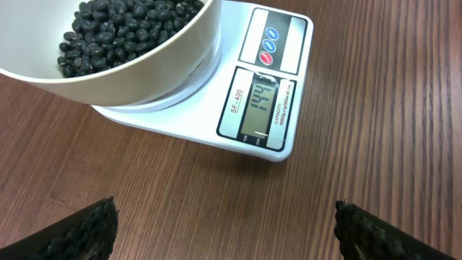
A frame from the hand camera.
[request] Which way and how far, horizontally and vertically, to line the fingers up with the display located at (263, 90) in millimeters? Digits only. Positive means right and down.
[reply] (28, -14)
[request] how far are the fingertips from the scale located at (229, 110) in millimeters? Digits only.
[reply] 114
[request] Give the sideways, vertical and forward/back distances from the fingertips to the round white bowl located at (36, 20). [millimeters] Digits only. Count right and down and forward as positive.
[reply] (-160, -70, 139)
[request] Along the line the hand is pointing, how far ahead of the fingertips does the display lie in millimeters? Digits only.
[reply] 128
